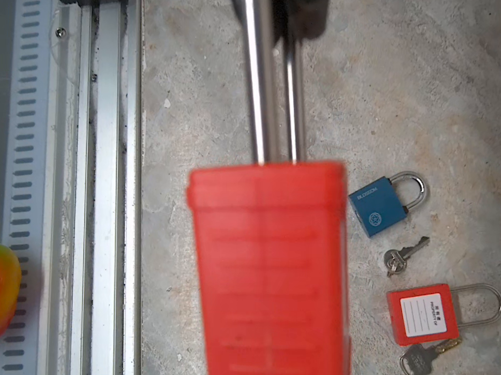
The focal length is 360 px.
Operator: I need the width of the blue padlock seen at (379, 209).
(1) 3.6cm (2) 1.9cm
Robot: 1
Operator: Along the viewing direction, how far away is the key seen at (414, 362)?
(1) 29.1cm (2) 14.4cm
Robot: 1
